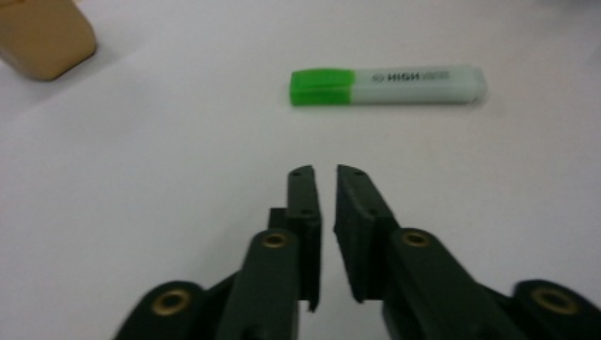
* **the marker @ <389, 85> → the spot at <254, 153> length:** 9.7 centimetres
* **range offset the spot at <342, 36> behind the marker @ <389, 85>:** 6.2 centimetres
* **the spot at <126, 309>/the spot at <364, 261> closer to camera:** the spot at <364, 261>
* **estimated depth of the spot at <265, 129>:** 20.3 centimetres
